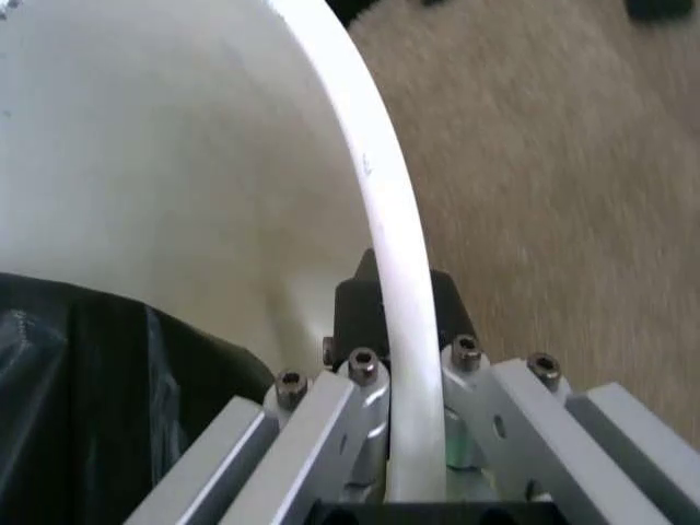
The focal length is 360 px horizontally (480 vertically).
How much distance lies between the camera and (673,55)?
340 millimetres

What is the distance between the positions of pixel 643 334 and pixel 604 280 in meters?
0.043

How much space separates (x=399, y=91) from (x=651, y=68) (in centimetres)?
24.5

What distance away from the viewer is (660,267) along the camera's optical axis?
1.004ft

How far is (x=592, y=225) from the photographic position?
1.075 feet

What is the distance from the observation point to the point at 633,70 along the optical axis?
347mm

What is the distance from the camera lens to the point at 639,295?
12.02 inches

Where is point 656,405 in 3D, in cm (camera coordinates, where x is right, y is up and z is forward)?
(25.2, -8.5, 28.6)

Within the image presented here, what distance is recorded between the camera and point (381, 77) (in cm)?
42.9

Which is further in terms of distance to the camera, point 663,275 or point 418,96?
point 418,96

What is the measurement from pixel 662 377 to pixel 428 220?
0.219 meters

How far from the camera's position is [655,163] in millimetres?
324

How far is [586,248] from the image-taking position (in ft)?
1.065

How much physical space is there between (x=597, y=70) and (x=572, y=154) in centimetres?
7.4

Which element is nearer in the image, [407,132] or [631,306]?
[631,306]

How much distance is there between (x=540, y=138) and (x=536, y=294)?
122mm

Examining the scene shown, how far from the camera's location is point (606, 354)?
302 mm

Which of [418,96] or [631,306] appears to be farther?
[418,96]

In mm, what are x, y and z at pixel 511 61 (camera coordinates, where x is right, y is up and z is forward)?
(180, 166, 385)

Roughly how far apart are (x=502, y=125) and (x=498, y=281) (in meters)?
0.127

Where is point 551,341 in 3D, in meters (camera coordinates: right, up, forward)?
(0.184, -0.051, 0.316)
